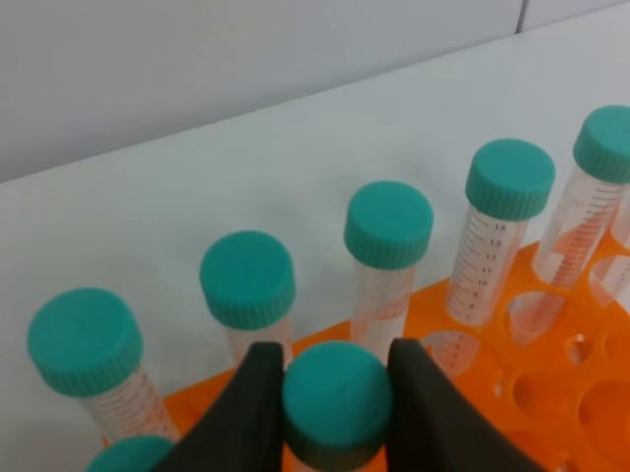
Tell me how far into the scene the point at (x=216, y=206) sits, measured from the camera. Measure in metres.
0.35 m
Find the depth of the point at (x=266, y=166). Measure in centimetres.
38 cm
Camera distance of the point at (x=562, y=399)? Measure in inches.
9 in
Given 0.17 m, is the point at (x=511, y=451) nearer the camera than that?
yes
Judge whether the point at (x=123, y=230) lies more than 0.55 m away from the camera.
no
